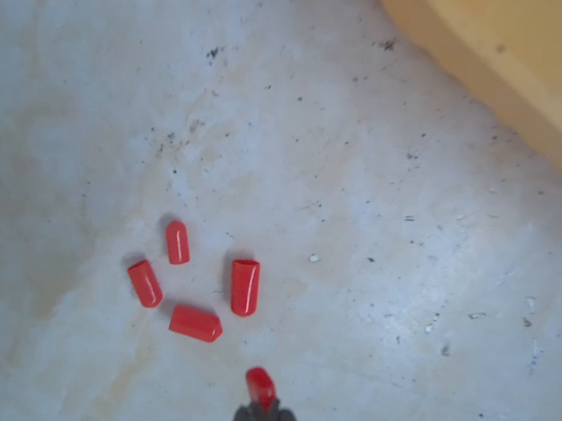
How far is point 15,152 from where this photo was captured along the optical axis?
16.4 cm

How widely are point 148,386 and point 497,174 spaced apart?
0.186 m

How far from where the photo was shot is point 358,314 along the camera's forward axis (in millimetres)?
193

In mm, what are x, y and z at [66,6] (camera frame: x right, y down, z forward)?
(-87, -78, 152)

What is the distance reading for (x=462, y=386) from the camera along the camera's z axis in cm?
20.5

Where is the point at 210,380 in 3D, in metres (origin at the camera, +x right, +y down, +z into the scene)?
(-0.035, 0.077, 0.196)

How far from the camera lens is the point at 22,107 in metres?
0.160

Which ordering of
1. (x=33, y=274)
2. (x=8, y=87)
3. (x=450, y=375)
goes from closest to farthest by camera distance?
(x=8, y=87)
(x=33, y=274)
(x=450, y=375)

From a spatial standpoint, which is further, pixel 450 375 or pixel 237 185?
pixel 450 375

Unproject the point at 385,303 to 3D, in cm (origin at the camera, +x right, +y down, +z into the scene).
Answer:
(4.8, 4.0, 19.2)

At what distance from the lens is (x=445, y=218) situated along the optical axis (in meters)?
0.184

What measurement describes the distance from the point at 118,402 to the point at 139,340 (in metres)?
0.034

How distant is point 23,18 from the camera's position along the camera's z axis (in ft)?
0.498

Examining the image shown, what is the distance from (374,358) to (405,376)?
0.69 inches

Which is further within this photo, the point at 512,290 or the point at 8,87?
the point at 512,290

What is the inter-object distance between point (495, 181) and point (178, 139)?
0.138m

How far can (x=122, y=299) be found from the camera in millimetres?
184

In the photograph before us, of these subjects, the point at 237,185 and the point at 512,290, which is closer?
the point at 237,185

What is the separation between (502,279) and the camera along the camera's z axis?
19.3 centimetres

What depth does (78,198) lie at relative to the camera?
171 mm

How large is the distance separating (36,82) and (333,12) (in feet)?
0.416

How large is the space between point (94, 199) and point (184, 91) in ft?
0.201

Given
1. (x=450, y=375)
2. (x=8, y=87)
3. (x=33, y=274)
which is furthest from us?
(x=450, y=375)
